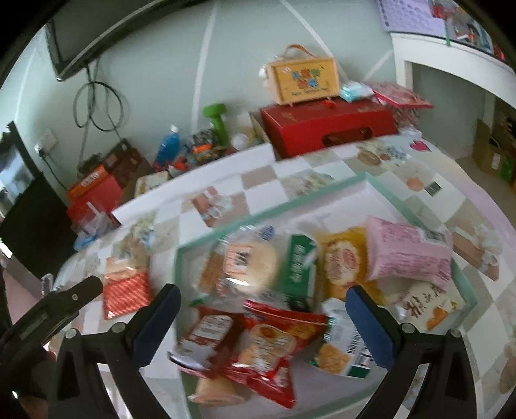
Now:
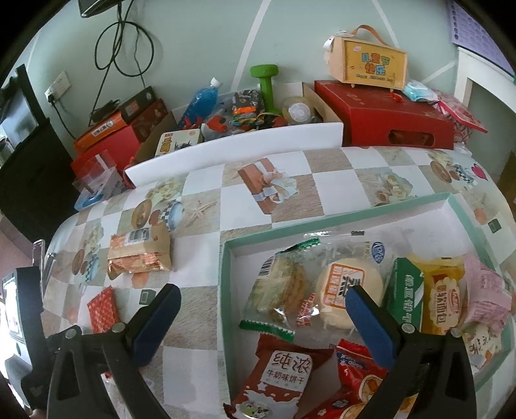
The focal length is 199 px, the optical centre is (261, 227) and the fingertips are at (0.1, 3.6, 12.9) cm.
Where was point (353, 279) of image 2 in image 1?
[244, 253]
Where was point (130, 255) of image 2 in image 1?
[119, 270]
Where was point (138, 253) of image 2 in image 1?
[124, 269]
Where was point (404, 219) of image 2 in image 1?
[322, 208]
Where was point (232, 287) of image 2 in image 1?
[185, 279]
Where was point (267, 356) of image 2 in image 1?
[200, 319]
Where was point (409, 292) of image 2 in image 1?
[298, 257]
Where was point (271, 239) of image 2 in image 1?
[209, 242]
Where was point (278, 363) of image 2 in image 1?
[206, 322]
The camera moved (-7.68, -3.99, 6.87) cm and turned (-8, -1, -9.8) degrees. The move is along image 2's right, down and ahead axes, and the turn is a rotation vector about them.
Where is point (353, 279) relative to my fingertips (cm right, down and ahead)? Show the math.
In image 1: (244, 253)
Lens distortion: too large to triangulate
Depth by eye ≈ 12.2 cm
Right of the camera ≈ 6.3 cm
Down from the camera ≈ 3.5 cm
From the fingertips = (right, down, depth) − fingertips = (6.3, 3.5, 12.2) − (0.1, 3.6, 12.9) = (6.2, -0.1, -0.7) cm
Between the fingers? no
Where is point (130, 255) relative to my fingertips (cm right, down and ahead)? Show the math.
In image 1: (119, 270)
Lens distortion: significant, but it mostly cancels in the depth
Corrected for the turn = (119, 270) rotated by (8, 1, 9.8) degrees = (123, 218)
Disparity in y = 218 − 255 = -37 px
Pixels from centre = 218 − 227 = -9 px
Depth = (focal length × move down − pixels from centre × move ahead) ÷ disparity = (199 × (-3.99) − (-9) × 6.87) ÷ (-37) = (-794.01 − (-61.83)) ÷ (-37) = -732.18 ÷ (-37) = 19.8 cm
Right of the camera ≈ -15.7 cm
Down from the camera ≈ 3.3 cm
From the fingertips = (right, down, depth) − fingertips = (-15.7, 3.3, 19.8) − (0.1, 3.6, 12.9) = (-15.8, -0.3, 6.9) cm
Between the fingers? no
